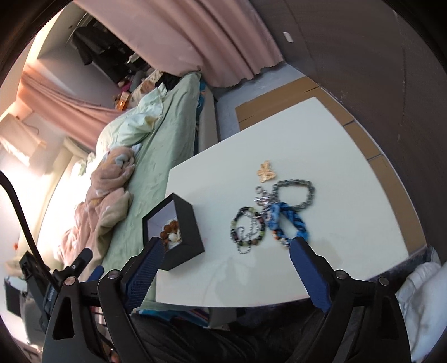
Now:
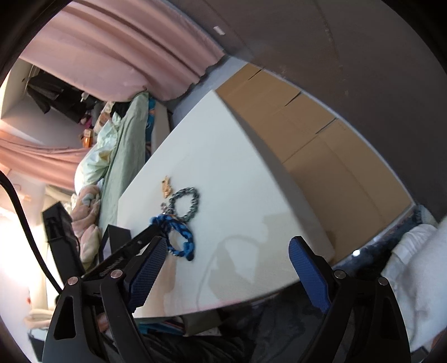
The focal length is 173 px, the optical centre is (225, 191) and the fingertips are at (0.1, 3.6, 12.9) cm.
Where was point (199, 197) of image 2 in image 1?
[314, 192]
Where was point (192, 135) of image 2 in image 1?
[297, 132]
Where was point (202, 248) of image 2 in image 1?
[316, 239]
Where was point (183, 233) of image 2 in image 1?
[296, 222]
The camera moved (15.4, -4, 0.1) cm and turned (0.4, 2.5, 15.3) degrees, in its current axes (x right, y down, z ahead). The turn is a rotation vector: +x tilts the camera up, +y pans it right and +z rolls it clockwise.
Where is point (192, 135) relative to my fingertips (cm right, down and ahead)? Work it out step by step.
Match in image 1: (297, 132)
Lens distortion: too large to triangulate
Depth by eye ≈ 30.6 cm
Right of the camera ≈ -6.2 cm
Down from the camera ≈ -10.6 cm
From the fingertips = (right, down, depth) - fingertips = (-6.2, -10.6, 30.6) - (0.1, 3.6, 12.9) = (-6.3, -14.2, 17.7) cm
Between the fingers? no
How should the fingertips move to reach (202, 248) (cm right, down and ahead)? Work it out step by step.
Match in image 1: (316, 239)
Lens distortion: too large to triangulate
Depth by eye ≈ 20.5 cm
Right of the camera ≈ -2.8 cm
Down from the camera ≈ 7.0 cm
From the fingertips = (right, down, depth) - fingertips = (-2.8, 7.0, 20.5) - (0.1, 3.6, 12.9) = (-2.9, 3.4, 7.6) cm
Between the fingers? no
